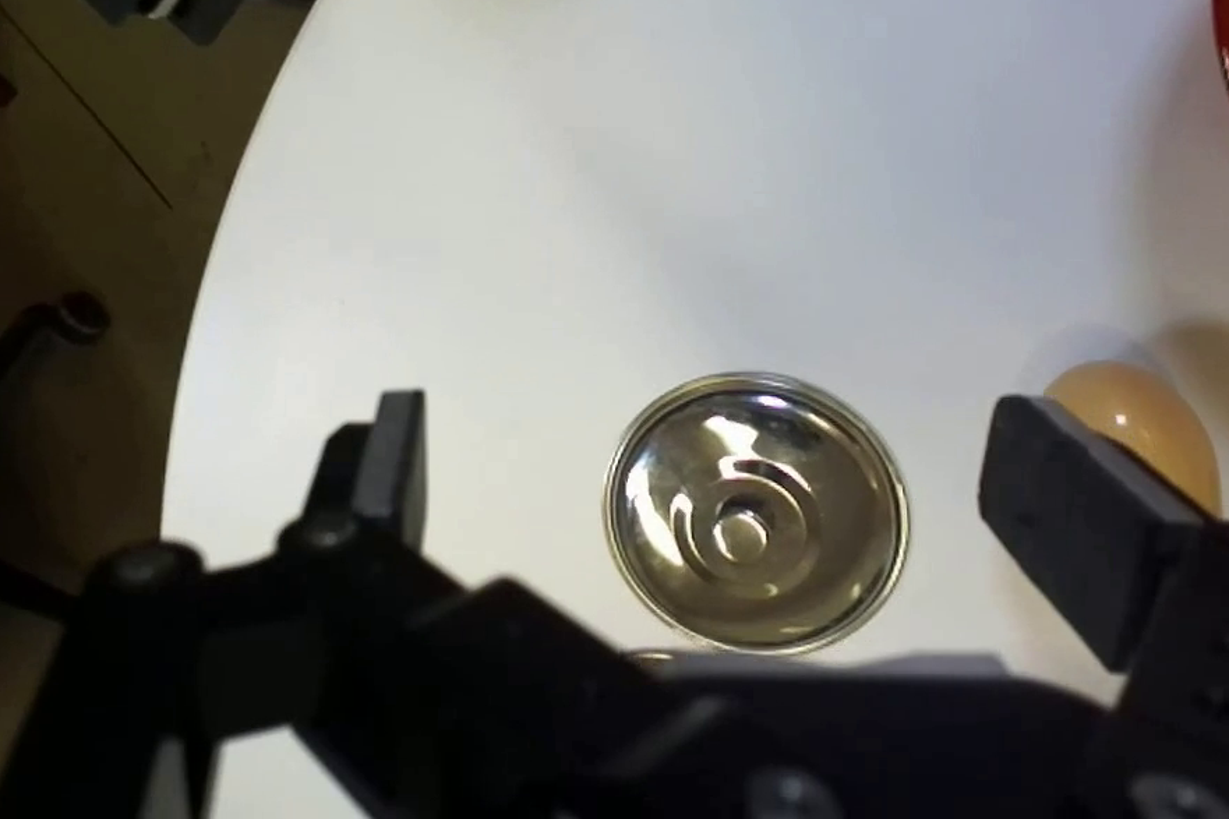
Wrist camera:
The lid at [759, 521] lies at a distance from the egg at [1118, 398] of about 11.2cm.
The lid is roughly 9.5cm across.
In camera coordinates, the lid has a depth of 33.0cm.
